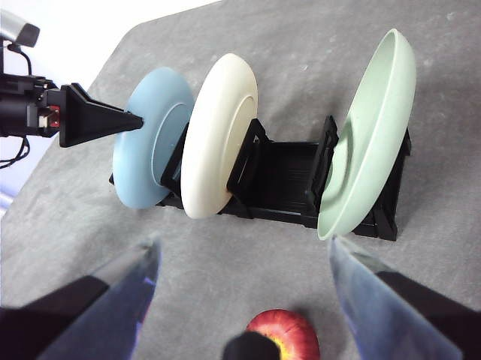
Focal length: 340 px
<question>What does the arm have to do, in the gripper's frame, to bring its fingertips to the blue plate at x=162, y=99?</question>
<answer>Left by 10.1 cm, up by 1.4 cm, forward by 30.3 cm</answer>
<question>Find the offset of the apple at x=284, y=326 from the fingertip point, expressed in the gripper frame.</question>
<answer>Right by 3.6 cm, down by 17.2 cm, forward by 13.1 cm</answer>
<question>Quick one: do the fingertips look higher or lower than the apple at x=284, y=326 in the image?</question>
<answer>Higher</answer>
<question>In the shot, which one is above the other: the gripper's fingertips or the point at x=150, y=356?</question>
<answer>The gripper's fingertips</answer>
